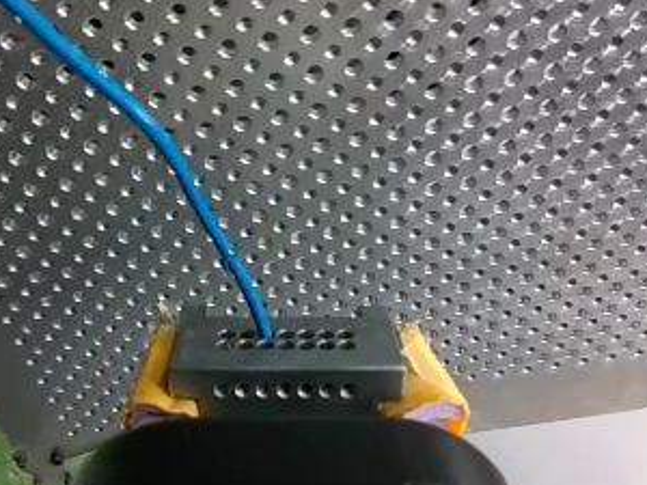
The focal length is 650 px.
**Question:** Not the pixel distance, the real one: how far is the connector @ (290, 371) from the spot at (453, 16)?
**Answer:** 25.6 centimeters or so.

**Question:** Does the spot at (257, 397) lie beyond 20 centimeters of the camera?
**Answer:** No

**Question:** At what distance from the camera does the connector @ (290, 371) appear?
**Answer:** Depth: 11.1 centimeters.

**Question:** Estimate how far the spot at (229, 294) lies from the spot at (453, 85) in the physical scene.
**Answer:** About 18.3 centimeters apart.

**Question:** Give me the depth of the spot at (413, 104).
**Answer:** Roughly 34.6 centimeters from the viewpoint.

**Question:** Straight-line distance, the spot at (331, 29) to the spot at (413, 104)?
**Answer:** Looks like 6.0 centimeters.

